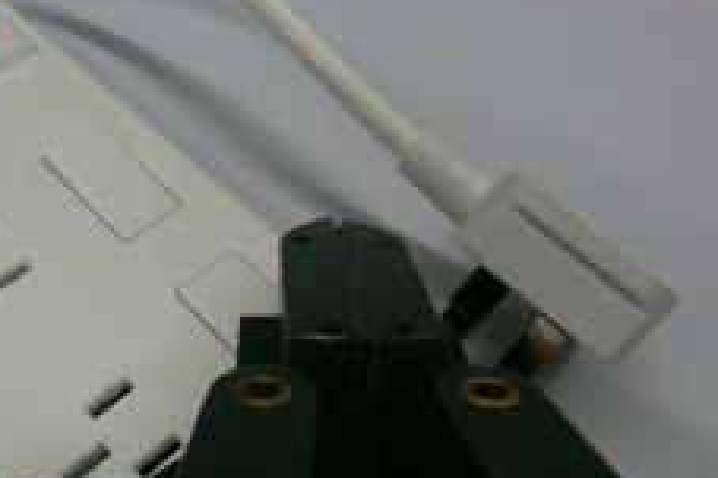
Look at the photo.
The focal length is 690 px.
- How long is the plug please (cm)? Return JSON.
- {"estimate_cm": 5.2}
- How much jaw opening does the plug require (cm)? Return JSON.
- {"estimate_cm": 1.5}
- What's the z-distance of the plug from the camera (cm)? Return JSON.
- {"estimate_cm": 11.6}
